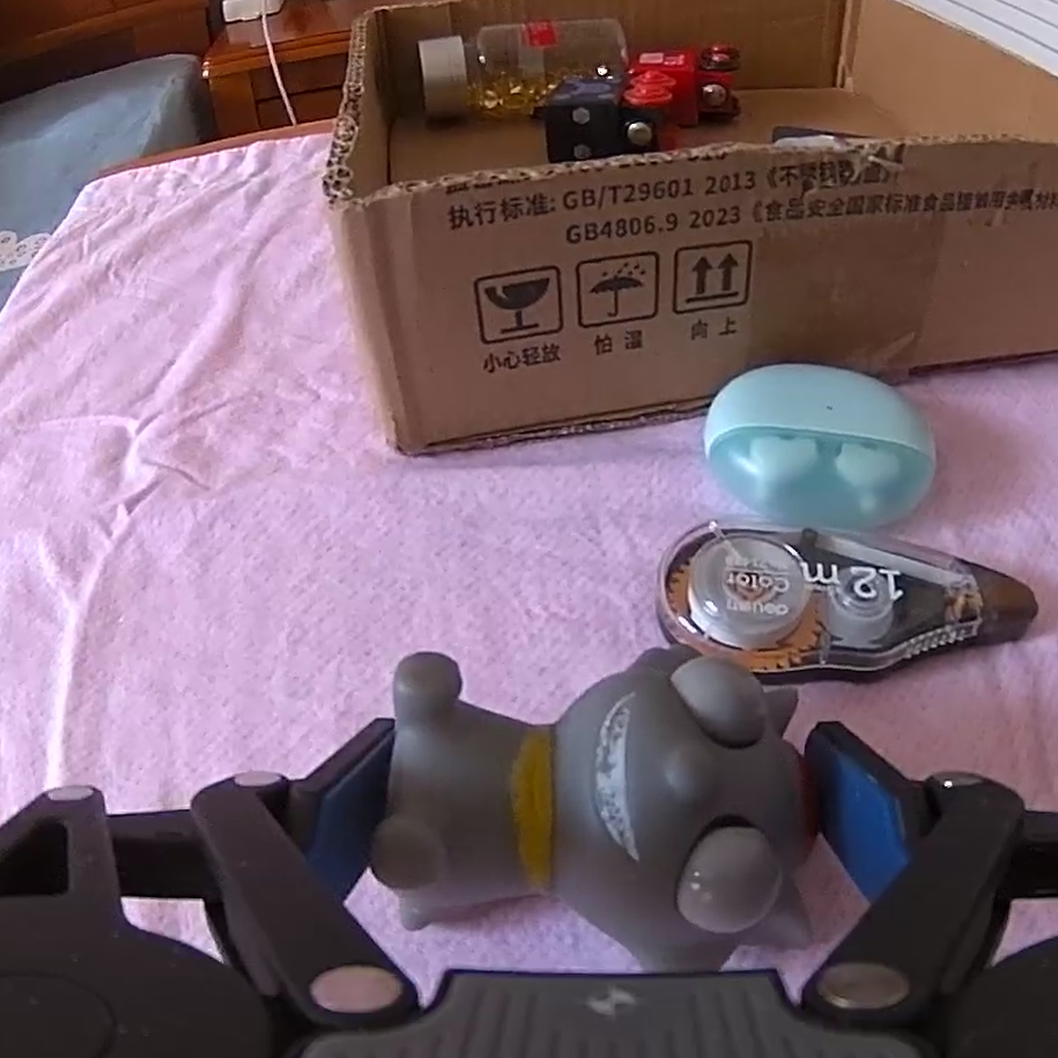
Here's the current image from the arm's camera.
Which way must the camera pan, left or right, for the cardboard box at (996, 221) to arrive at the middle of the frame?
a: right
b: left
a
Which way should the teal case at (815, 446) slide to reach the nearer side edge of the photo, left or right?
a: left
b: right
b
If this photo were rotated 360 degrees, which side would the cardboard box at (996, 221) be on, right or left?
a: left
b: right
b
